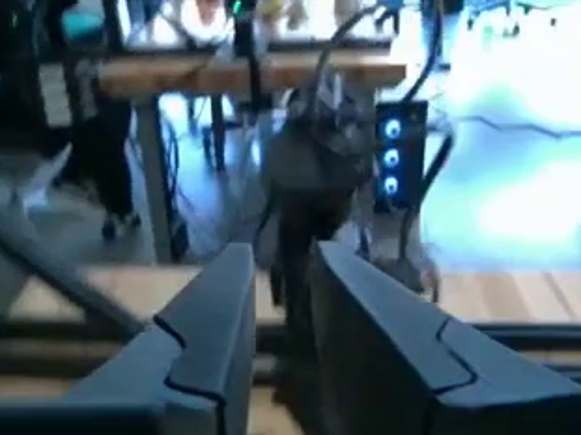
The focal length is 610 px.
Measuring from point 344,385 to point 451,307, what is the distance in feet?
1.97

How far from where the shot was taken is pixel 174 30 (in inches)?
68.41

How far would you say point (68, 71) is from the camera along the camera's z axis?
1.63 metres

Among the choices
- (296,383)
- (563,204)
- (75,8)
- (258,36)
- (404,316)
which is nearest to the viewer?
(404,316)

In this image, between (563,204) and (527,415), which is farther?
(563,204)

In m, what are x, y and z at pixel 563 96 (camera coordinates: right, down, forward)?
(1.458, -0.659, 3.365)

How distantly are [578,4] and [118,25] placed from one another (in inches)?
130.61

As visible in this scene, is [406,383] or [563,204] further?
[563,204]

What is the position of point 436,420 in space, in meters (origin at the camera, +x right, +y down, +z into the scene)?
(0.015, 0.021, 0.065)

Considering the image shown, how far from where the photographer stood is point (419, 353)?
7.0cm

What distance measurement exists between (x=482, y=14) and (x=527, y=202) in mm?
1942

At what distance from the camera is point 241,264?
0.10 meters

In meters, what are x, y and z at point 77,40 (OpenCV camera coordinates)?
(-0.616, -0.513, 1.675)

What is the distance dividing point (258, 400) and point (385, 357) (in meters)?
0.52

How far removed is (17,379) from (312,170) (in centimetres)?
41.2

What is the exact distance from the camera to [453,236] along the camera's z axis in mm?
2367

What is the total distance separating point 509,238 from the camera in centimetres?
233.9

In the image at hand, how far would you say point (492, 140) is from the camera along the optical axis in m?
3.05

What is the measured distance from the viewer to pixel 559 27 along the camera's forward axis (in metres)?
4.15

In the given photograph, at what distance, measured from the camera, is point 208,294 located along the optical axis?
0.08 metres

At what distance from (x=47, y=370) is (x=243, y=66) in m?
1.06

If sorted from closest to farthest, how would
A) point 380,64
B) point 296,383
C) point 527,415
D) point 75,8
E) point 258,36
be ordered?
point 527,415, point 296,383, point 380,64, point 258,36, point 75,8

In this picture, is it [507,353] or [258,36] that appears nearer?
[507,353]
